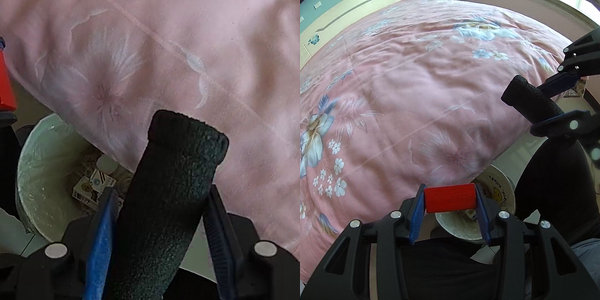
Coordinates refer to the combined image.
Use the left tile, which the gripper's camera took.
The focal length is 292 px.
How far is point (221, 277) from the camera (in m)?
0.08
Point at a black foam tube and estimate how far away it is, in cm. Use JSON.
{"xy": [167, 218], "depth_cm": 10.3}
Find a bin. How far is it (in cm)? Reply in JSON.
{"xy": [34, 166], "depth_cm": 47.5}
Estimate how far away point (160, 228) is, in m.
0.10
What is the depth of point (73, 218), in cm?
53.2
